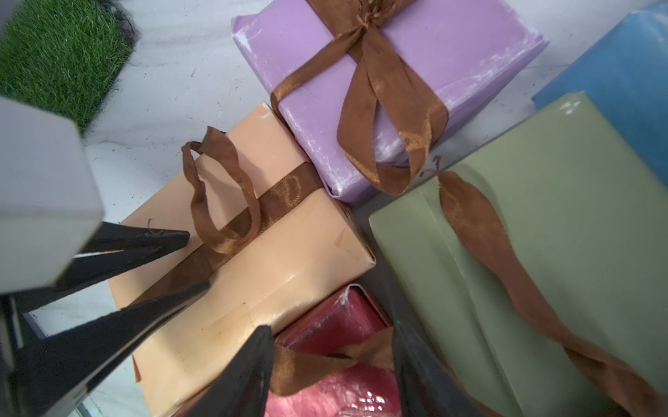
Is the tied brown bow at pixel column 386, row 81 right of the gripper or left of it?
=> Right.
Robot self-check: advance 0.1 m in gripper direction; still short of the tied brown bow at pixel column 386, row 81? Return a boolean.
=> False
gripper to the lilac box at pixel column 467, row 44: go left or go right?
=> Right.
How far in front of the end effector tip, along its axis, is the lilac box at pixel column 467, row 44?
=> 8.4 cm.
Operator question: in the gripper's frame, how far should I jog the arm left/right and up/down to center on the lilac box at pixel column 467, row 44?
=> 7.2 cm to the right and 10.3 cm up.
